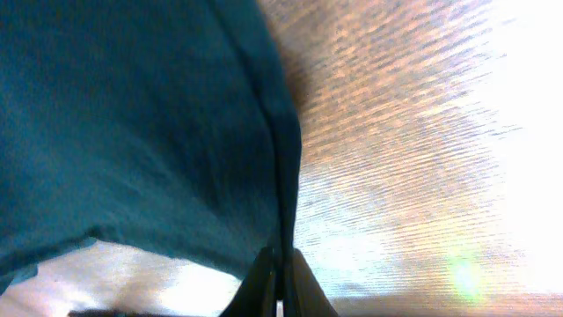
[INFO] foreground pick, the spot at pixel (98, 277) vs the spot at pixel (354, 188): The spot at pixel (354, 188).
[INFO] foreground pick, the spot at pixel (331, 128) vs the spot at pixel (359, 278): The spot at pixel (331, 128).
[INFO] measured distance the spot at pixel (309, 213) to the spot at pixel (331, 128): 4.8 cm.
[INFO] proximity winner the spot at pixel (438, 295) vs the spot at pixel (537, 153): The spot at pixel (537, 153).
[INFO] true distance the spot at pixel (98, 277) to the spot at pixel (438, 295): 33.9 cm.
